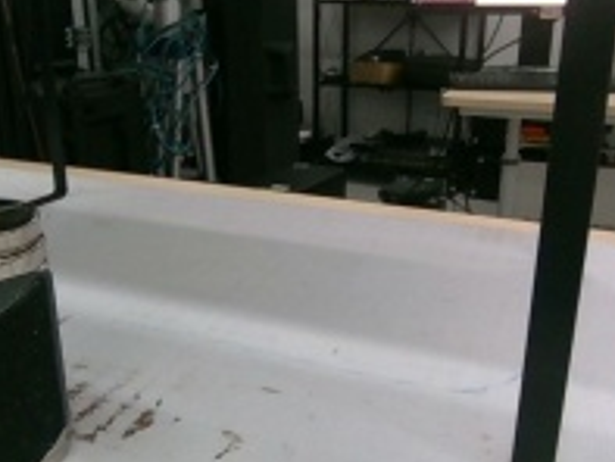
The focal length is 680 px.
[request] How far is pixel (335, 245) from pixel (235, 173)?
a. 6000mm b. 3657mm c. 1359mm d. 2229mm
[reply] d
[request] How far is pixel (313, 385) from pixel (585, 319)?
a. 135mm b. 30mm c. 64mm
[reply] a
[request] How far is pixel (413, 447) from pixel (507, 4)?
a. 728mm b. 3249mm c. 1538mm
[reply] c
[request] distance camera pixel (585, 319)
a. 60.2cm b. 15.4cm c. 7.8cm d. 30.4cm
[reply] d
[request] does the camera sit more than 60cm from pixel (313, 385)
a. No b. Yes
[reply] a
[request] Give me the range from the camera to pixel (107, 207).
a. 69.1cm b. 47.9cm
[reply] b
